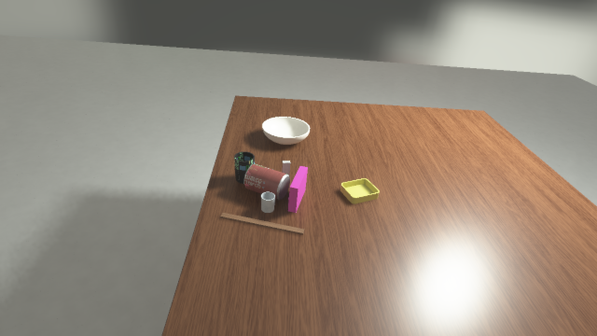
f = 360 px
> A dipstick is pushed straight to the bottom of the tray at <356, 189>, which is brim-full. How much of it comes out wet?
About 19 mm.
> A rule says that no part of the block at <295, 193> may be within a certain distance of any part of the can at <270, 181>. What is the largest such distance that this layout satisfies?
About 19 mm.
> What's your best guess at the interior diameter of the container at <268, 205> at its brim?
About 33 mm.
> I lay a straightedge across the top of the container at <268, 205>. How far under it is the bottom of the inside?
About 40 mm.
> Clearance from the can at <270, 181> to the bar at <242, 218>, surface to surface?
About 82 mm.
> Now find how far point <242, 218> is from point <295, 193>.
About 147 mm.
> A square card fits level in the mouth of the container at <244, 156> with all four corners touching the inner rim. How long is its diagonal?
About 51 mm.
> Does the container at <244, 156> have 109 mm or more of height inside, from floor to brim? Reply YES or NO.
NO.
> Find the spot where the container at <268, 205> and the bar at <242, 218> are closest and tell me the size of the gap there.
About 38 mm.
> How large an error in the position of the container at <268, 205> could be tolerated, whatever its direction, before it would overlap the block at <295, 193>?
About 36 mm.
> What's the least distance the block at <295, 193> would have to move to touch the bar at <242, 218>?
About 62 mm.
